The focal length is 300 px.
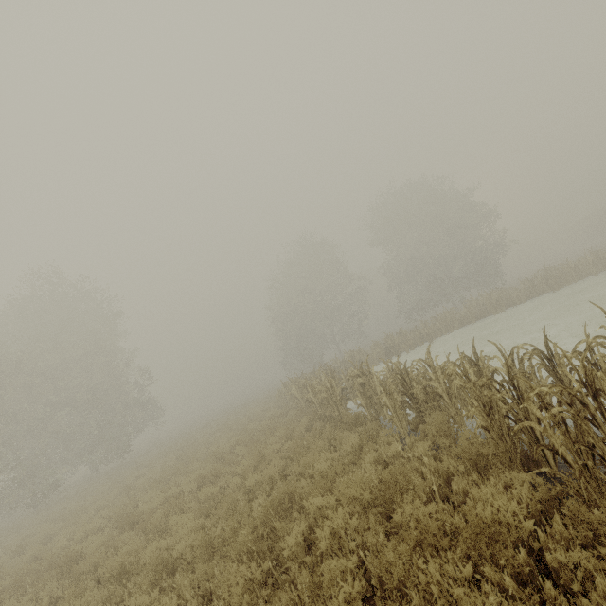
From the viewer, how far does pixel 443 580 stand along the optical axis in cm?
295

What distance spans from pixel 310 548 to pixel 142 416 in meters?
32.7

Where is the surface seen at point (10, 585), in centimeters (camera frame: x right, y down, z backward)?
(-715, 692, -741)

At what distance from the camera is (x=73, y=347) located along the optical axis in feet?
84.2

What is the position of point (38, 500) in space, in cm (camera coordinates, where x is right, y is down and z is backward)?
(-1654, 1234, -1894)

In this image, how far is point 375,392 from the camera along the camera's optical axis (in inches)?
388

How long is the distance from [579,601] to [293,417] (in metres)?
13.1

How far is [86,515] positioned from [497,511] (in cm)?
1452

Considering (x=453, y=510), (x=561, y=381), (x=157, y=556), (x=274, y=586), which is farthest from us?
(x=157, y=556)

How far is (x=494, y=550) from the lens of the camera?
2.97 meters

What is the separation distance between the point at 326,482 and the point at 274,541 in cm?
130

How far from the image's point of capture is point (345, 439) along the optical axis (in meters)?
8.39

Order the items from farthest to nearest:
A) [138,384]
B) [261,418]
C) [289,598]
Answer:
1. [138,384]
2. [261,418]
3. [289,598]

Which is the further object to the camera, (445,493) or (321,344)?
(321,344)

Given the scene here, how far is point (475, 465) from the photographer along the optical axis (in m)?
4.79

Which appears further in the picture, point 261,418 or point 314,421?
point 261,418

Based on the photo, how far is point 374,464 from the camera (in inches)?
249

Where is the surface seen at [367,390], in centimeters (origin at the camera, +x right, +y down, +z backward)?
(215, 290, -1002)

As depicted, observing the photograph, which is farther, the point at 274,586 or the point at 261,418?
the point at 261,418

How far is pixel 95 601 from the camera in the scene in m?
5.30
